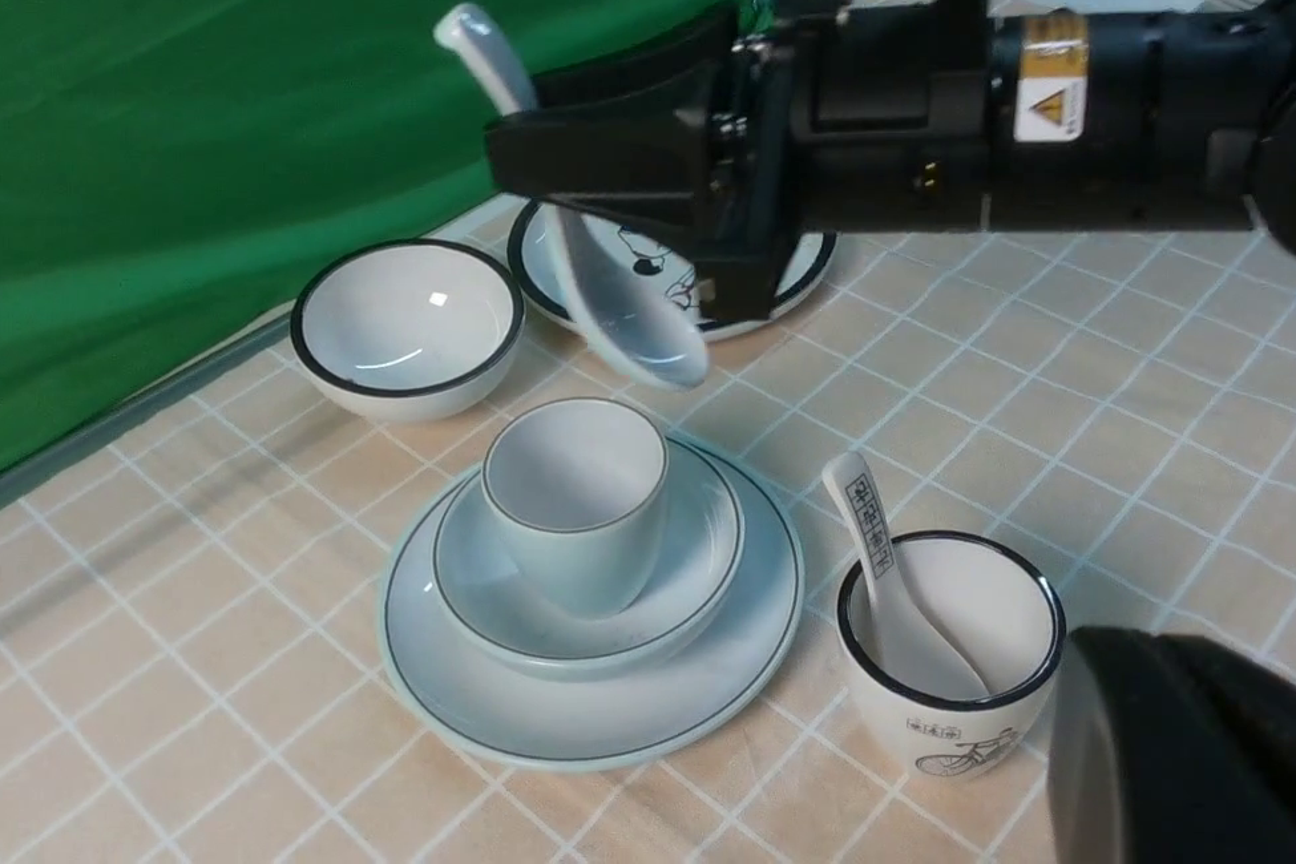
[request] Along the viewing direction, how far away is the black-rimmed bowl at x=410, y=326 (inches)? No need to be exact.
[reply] The black-rimmed bowl at x=410, y=326 sits about 25 in away.
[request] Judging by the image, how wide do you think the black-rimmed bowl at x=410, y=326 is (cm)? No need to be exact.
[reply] Something like 11 cm.
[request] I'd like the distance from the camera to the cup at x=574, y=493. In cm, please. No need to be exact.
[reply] 49 cm, roughly.
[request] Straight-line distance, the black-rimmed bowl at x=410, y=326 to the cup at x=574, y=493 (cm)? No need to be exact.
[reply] About 19 cm.
